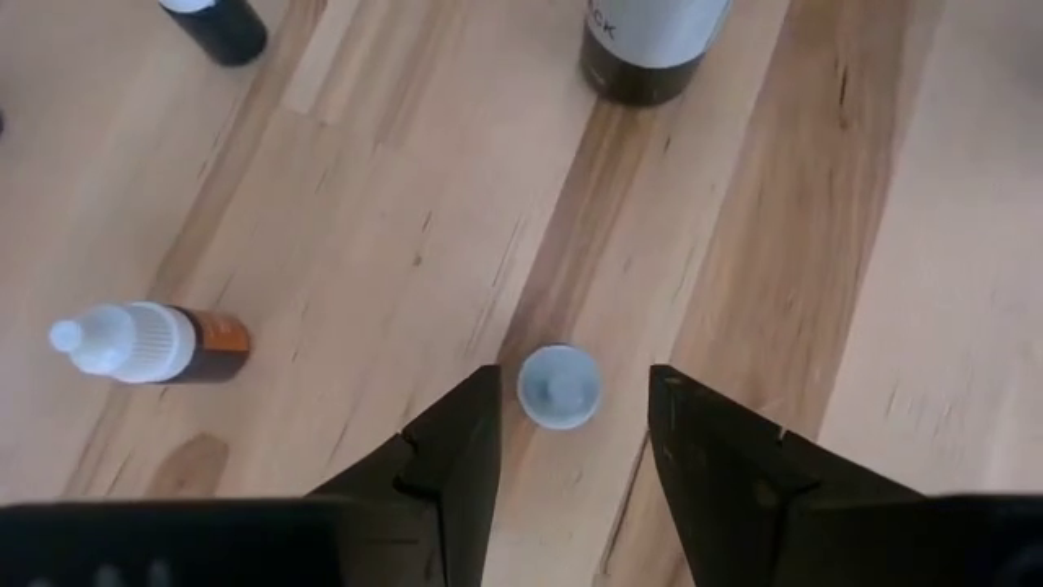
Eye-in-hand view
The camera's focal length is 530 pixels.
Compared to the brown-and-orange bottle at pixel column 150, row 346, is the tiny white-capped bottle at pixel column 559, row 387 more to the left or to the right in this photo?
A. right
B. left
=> A. right
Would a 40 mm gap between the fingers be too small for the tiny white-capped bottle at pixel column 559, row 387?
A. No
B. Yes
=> A. No
